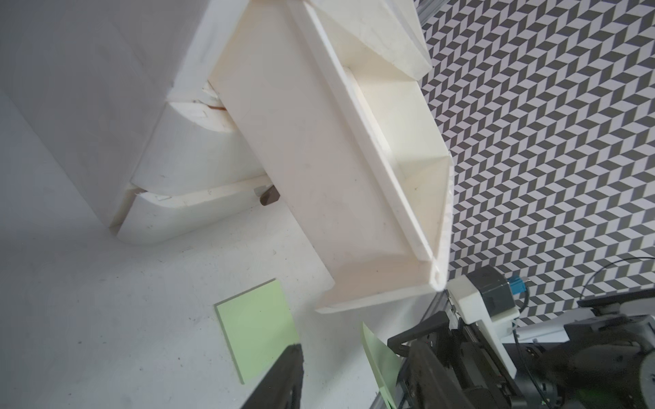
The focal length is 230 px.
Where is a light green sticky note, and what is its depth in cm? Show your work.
Pixel: (256, 318)
Edge pixels: (227, 343), (292, 319)
Span in pixels = sqrt((292 - 227)^2 + (343 - 319)^2) = 69 px
Actual span: about 8.0 cm
Distance from the camera = focal length * actual span / span in pixels = 230 * 8.0 / 69 = 26.7 cm
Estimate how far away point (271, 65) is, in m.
0.108
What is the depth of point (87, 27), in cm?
11.9
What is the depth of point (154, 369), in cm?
18.6
